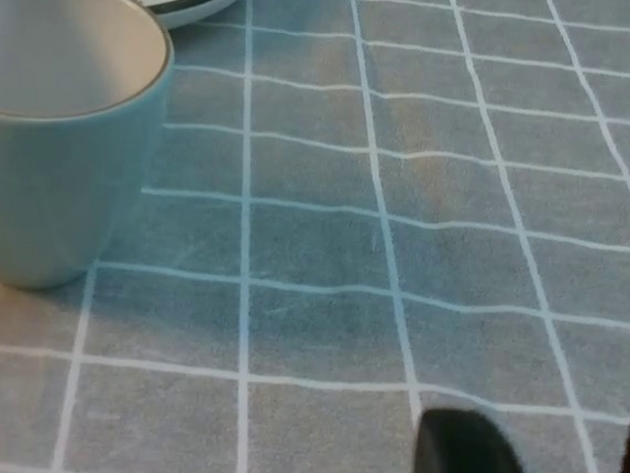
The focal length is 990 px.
camera to point (512, 78) distance pls
[cm] Return JSON.
Answer: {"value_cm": 43.5}
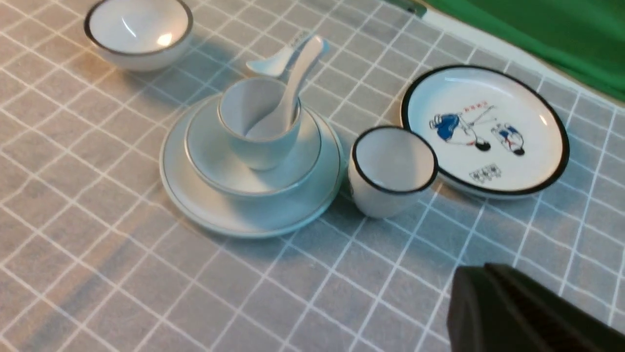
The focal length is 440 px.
camera to point (566, 39) distance pls
[cm] Return JSON.
Answer: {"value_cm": 57.8}
